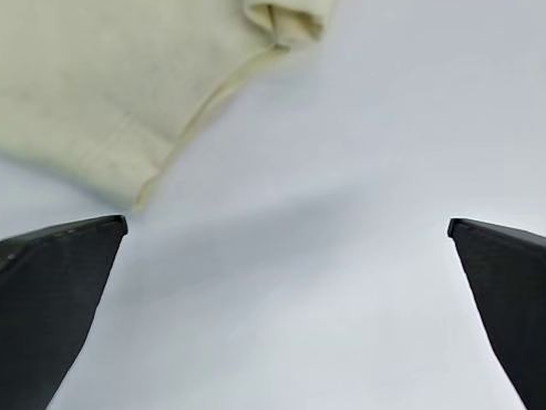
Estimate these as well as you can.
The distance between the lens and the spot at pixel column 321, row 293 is 4.8 inches.
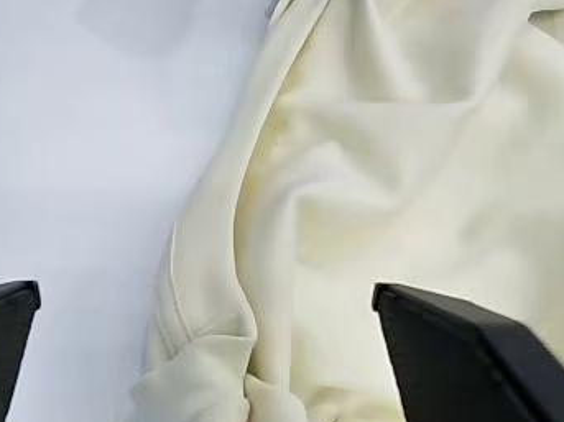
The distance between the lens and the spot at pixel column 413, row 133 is 6.5 inches.
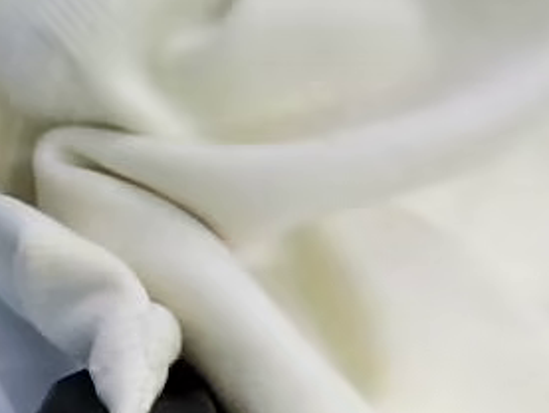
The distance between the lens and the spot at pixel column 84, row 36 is 3.3 inches.
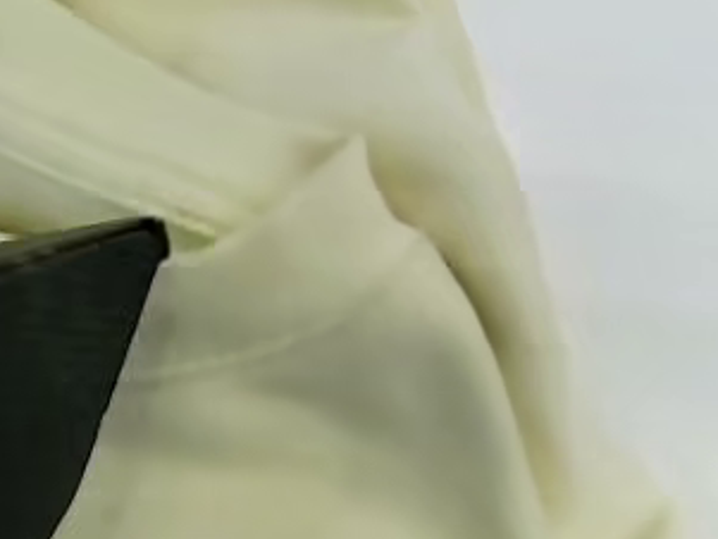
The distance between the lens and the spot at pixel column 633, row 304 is 5.3 inches.
